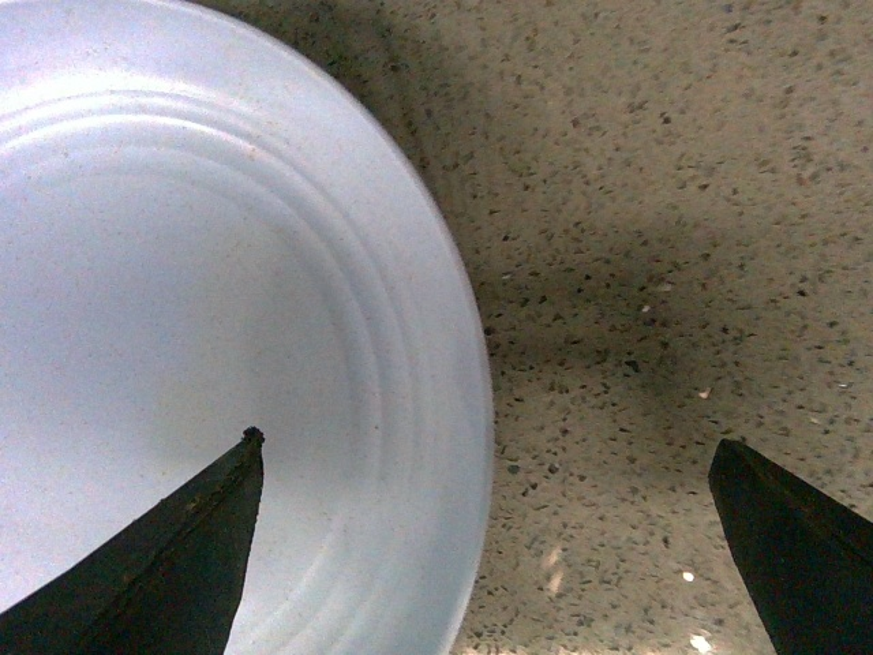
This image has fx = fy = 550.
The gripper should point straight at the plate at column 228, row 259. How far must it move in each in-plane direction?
0.063 meters to the left; 0.015 meters up
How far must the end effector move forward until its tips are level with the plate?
~0.058 meters
